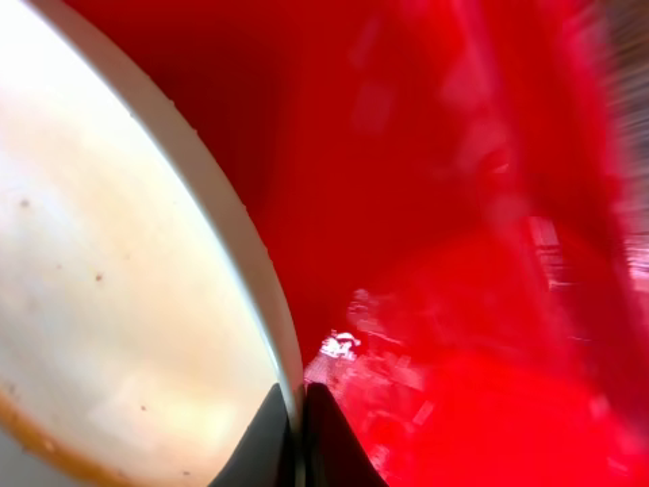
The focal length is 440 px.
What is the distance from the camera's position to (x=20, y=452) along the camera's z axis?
0.477ft

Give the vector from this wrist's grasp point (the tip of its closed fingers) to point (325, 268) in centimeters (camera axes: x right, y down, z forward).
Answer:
(0.6, -2.8, 2.2)

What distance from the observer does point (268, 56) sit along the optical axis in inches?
3.86

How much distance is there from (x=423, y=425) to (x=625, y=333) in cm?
5.8

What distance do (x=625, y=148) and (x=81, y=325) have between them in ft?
0.48

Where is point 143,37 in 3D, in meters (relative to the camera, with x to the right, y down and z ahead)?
(-0.043, -0.049, 0.101)

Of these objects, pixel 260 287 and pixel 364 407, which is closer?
pixel 260 287

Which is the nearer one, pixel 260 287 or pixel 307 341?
pixel 260 287

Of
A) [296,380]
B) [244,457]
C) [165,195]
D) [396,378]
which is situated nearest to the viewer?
[244,457]

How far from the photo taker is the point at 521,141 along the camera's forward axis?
0.312 ft

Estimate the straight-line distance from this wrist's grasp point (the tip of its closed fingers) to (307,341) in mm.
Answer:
33

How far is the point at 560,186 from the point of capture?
9.7 cm

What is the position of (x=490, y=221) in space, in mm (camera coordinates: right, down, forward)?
(38, -5, 103)

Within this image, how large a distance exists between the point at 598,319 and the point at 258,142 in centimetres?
9.2

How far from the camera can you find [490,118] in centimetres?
9.4

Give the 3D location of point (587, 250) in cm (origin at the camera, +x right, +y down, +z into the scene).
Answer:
(5.9, 0.2, 10.2)

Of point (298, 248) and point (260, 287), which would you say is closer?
point (260, 287)

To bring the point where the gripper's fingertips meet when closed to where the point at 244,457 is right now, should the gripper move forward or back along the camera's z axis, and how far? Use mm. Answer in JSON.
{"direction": "back", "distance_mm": 33}

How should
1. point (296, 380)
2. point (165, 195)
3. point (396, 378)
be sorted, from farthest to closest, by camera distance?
point (396, 378)
point (165, 195)
point (296, 380)

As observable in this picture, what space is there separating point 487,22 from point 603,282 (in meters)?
0.06

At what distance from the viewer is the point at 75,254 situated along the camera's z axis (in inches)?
4.67

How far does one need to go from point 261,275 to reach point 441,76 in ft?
0.18

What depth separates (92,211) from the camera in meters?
0.11

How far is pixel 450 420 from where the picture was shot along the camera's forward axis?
12.9 cm

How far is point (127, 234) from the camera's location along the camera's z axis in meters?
0.11

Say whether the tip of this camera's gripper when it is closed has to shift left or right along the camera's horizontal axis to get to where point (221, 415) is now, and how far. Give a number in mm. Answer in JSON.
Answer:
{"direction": "left", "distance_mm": 23}
